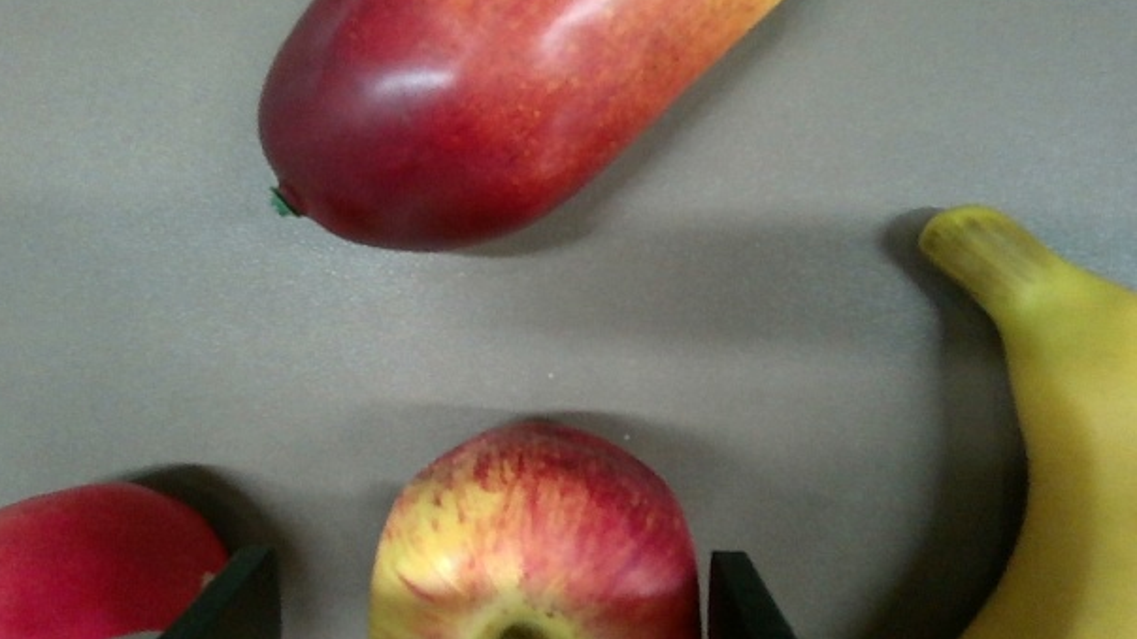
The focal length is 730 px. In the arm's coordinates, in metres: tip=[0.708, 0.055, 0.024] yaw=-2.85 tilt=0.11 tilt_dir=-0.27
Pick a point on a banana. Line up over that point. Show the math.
Banana: at (1051, 636)
Where the gripper would land: (493, 591)
Error right in the picture ≈ 0.120 m
Error up in the picture ≈ -0.009 m
Picture right, in the arm's axes = (cos(yaw), sin(yaw)) = (cos(-2.85), sin(-2.85)) = (-0.958, -0.287)
Picture up, in the arm's axes = (-sin(yaw), cos(yaw)) = (0.287, -0.958)
Move = error right · picture right + error up · picture up = 0.120 · (-0.958, -0.287) + (-0.009) · (0.287, -0.958) = (-0.118, -0.026) m
Goal = tip + move = (0.708, 0.055) + (-0.118, -0.026) = (0.590, 0.029) m
Length of the move = √((-0.118)² + (-0.026)²) = 0.121 m
Lined up before the move (within 0.02 m)? 0.121 ≥ 0.02, so no
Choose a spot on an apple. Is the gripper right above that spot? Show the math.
Apple: at (536, 617)
Where the gripper would land: (493, 591)
Error right in the picture ≈ 0.013 m
Error up in the picture ≈ 0.010 m, ignoring height (the point only appears below the landing spot because of the viewpoint)
Picture right, in the arm's axes = (cos(yaw), sin(yaw)) = (cos(-2.85), sin(-2.85)) = (-0.958, -0.287)
Picture up, in the arm's axes = (-sin(yaw), cos(yaw)) = (0.287, -0.958)
Move = error right · picture right + error up · picture up = 0.013 · (-0.958, -0.287) + 0.010 · (0.287, -0.958) = (-0.010, -0.013) m
Goal = tip + move = (0.708, 0.055) + (-0.010, -0.013) = (0.698, 0.042) m
Length of the move = √((-0.010)² + (-0.013)²) = 0.016 m
Lined up (within 0.02 m)? 0.016 < 0.02, so yes
